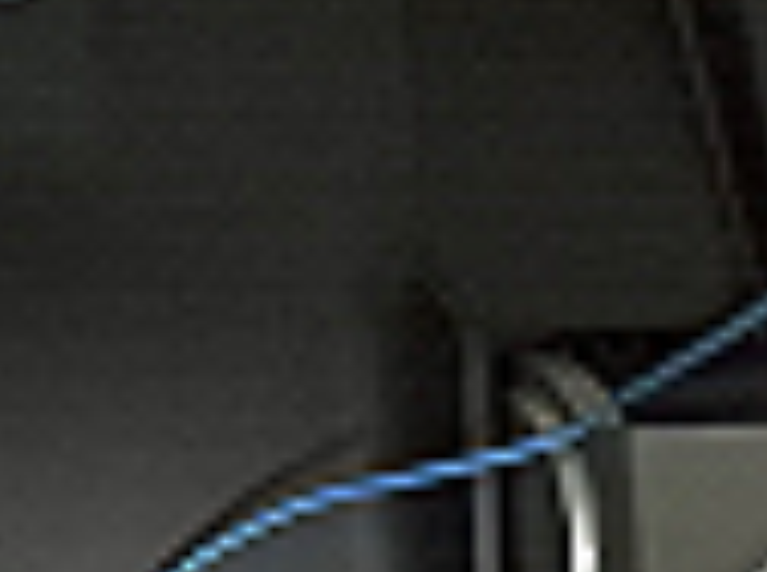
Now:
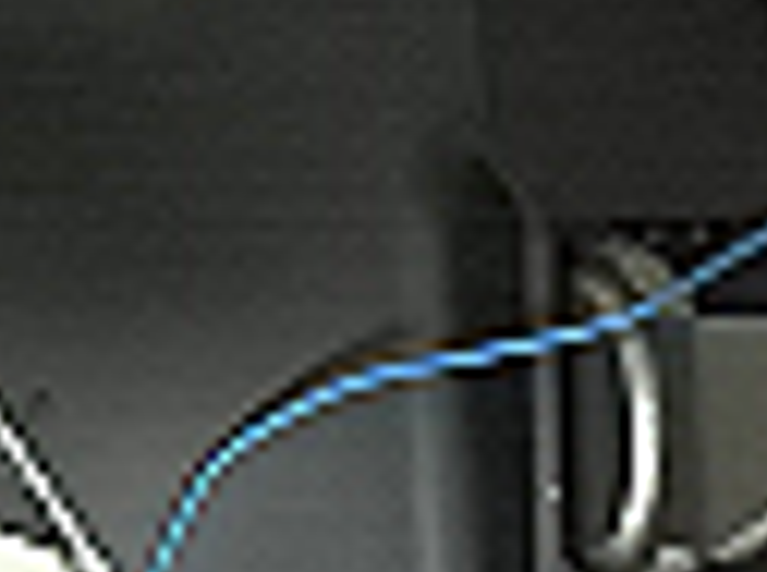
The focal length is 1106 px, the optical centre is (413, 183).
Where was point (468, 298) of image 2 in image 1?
[406, 418]
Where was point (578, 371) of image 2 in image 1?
[517, 493]
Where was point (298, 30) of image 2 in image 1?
[239, 156]
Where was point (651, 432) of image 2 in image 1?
[590, 549]
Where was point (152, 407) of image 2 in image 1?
[90, 537]
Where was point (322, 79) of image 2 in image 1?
[263, 203]
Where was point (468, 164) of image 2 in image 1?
[408, 286]
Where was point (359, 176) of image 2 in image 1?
[299, 299]
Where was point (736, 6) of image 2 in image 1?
[663, 125]
